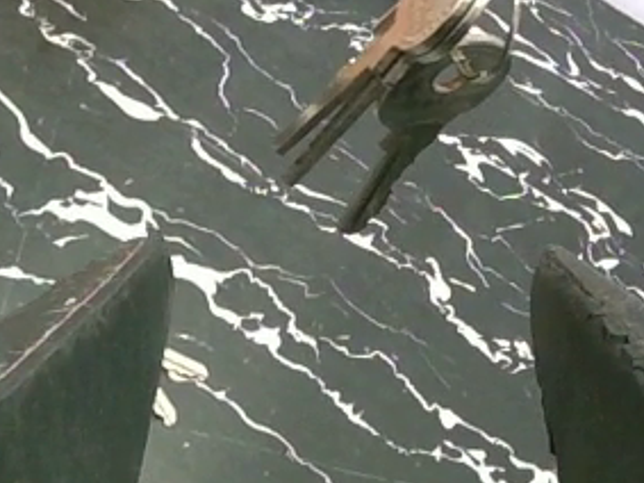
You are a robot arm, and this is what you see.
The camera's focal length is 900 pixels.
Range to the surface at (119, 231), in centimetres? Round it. 31 centimetres, roughly.
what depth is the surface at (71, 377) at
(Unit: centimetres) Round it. Close to 11 centimetres.
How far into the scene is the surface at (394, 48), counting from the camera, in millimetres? It's 107 millimetres away.
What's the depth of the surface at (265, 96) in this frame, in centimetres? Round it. About 38 centimetres.
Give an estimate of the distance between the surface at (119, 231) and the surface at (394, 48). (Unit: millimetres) Close to 215 millimetres.
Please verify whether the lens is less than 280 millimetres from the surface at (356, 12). No.
